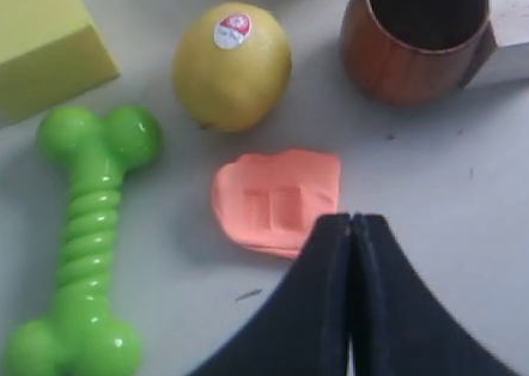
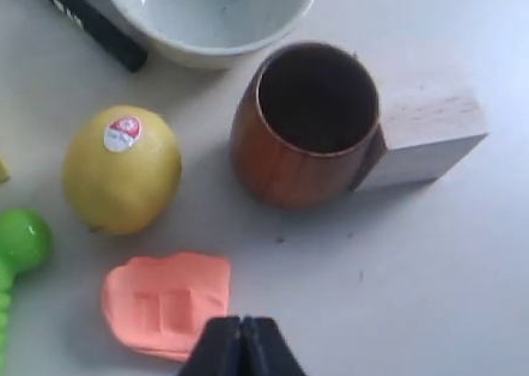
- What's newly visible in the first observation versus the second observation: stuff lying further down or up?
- Down
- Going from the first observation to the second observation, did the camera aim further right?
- Yes
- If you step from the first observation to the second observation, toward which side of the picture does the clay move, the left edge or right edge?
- Left edge
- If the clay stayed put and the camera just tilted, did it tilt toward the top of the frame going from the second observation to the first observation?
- No
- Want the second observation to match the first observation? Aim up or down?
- Down
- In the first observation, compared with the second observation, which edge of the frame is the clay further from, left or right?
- Left
